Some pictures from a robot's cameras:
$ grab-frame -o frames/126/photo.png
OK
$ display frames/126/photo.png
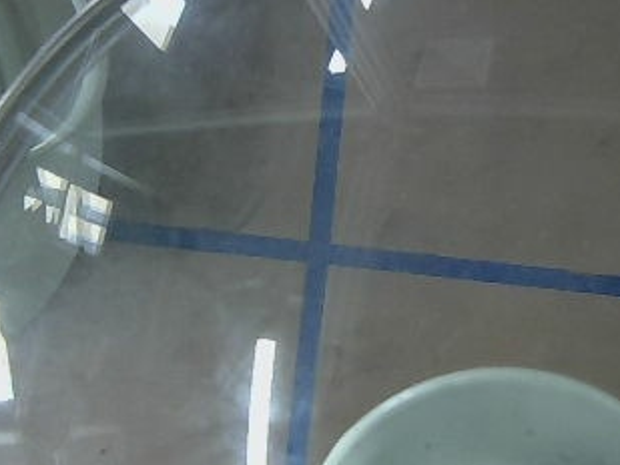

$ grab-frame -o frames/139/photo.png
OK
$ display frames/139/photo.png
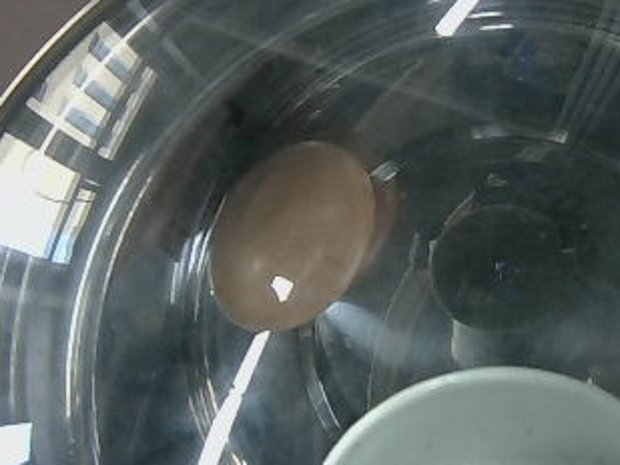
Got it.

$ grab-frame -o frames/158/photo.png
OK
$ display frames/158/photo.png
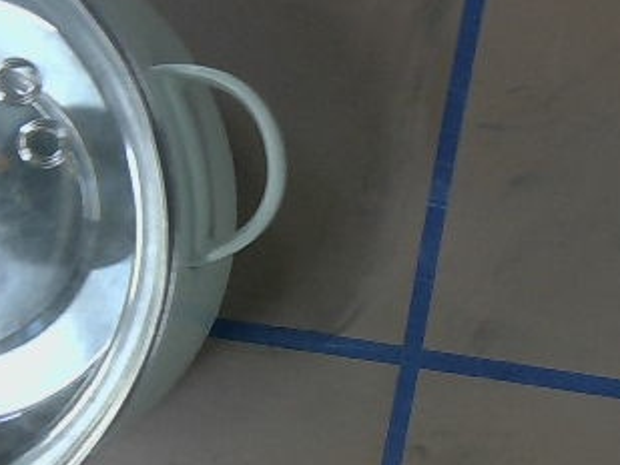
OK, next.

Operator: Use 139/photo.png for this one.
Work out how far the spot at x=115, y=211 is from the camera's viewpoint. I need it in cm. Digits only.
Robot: 20.7
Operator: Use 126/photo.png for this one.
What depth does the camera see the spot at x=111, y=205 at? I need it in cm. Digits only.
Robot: 23.3
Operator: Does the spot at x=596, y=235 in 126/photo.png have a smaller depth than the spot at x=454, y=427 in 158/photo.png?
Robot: yes
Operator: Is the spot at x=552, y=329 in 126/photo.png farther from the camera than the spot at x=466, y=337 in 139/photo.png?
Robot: yes
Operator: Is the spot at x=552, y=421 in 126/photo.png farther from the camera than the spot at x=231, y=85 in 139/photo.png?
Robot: no
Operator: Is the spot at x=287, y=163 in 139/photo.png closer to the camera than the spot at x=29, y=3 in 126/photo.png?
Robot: yes
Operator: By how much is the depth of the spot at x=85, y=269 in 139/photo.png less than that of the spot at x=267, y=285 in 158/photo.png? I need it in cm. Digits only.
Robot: 24.9
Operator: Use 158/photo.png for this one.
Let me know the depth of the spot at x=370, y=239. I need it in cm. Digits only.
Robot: 45.3
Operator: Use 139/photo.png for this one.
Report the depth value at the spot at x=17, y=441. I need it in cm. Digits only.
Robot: 21.2
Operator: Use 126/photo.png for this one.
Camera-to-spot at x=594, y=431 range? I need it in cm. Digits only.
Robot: 15.2
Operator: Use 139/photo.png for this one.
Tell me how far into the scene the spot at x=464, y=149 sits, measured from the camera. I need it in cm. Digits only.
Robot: 25.7
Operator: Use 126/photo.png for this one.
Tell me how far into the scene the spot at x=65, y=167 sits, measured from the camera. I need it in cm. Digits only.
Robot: 21.7
